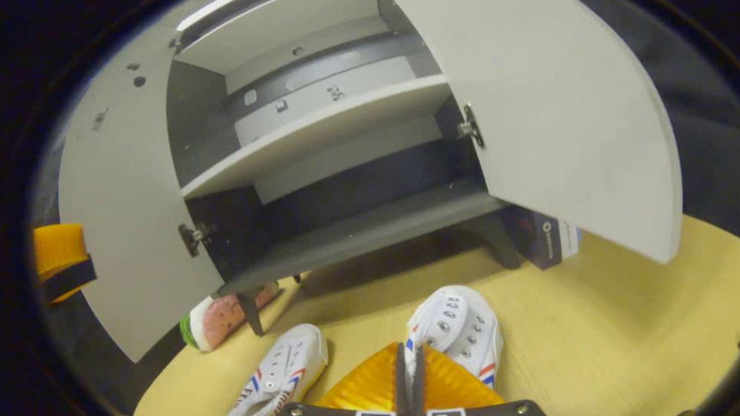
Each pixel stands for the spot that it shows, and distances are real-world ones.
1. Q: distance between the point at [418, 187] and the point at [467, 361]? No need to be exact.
485 mm
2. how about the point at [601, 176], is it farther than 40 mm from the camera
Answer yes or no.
yes
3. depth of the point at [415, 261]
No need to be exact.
462 mm
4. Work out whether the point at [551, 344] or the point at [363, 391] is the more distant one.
the point at [551, 344]
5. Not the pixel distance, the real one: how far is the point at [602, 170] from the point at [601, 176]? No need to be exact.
6 mm
